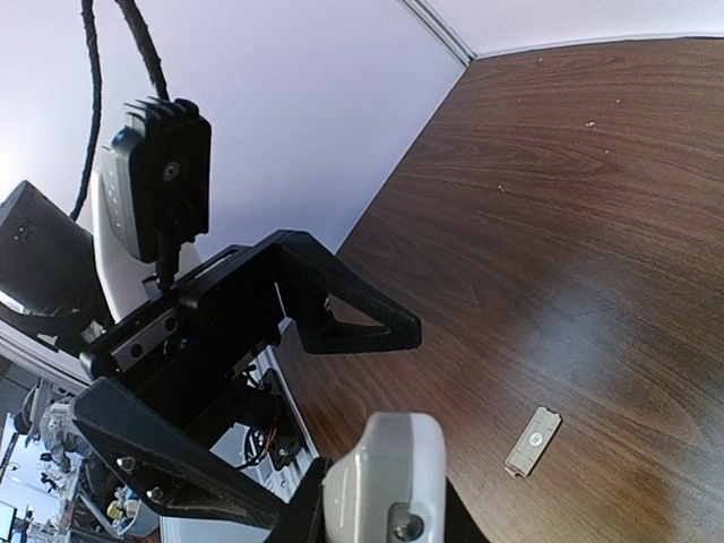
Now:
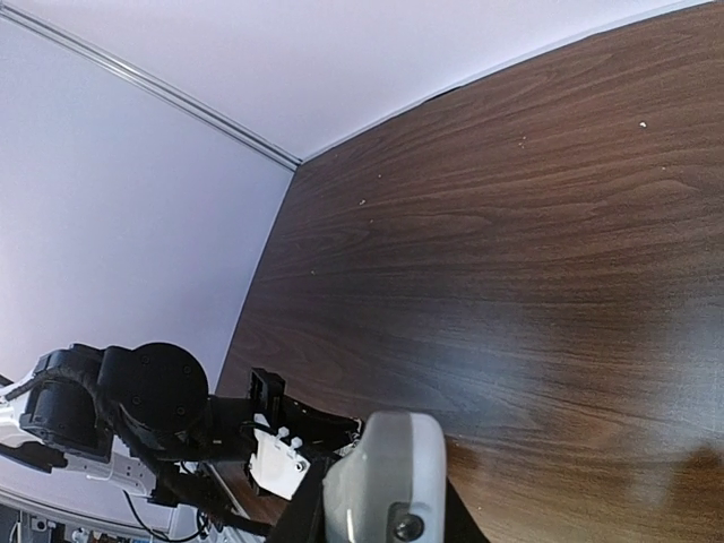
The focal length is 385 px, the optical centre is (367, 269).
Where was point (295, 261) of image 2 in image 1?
[470, 167]
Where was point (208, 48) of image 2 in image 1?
out of view
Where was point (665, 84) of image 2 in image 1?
out of view
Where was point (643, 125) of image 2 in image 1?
out of view
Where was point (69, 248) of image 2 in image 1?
[173, 82]
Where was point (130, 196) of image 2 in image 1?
[266, 36]
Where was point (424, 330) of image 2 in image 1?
[685, 327]
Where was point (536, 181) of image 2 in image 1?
out of view
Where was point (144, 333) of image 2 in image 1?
[243, 202]
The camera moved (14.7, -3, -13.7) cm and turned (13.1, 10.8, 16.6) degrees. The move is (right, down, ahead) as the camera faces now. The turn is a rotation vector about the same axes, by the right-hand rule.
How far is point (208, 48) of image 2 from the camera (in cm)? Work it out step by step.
In image 1: out of view, so can't triangulate
Depth ~ 61.7 cm
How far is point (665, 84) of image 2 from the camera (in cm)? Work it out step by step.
In image 1: out of view, so can't triangulate
Depth ~ 25.7 cm
